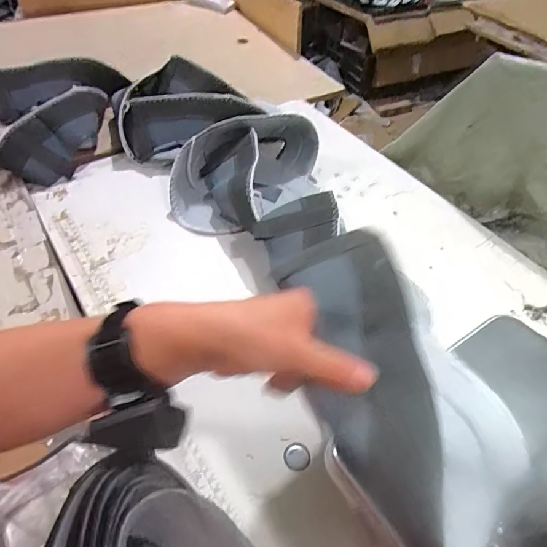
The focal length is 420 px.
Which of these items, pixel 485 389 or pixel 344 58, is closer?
pixel 485 389

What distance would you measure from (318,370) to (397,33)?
88.60 inches

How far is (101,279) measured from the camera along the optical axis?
52.3 centimetres

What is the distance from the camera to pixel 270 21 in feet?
3.55

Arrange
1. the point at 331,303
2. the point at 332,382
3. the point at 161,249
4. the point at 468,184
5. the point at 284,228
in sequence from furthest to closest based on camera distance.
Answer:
the point at 468,184 → the point at 161,249 → the point at 284,228 → the point at 331,303 → the point at 332,382

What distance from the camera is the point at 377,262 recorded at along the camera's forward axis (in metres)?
0.34

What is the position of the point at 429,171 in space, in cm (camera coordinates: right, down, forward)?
(26.4, -17.3, 71.2)

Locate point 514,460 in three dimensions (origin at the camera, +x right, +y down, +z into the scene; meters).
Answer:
(0.163, 0.126, 0.285)

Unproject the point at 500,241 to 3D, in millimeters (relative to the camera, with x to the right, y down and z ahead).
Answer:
(321, -46, 597)

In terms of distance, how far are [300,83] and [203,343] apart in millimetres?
859

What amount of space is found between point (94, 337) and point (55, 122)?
480mm

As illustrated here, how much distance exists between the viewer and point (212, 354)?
28.6cm

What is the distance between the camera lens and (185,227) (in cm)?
59.0

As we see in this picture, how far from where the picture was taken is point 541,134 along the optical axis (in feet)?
1.84

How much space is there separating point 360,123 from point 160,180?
6.006 ft

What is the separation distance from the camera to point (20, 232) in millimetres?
559

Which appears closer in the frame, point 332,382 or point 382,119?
point 332,382

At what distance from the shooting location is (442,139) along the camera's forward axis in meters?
0.66

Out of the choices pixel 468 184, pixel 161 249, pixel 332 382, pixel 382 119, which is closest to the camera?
pixel 332 382

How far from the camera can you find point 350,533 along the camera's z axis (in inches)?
14.00

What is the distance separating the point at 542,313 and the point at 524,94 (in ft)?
0.94

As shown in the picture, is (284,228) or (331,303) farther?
(284,228)

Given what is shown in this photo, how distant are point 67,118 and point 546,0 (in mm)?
1528
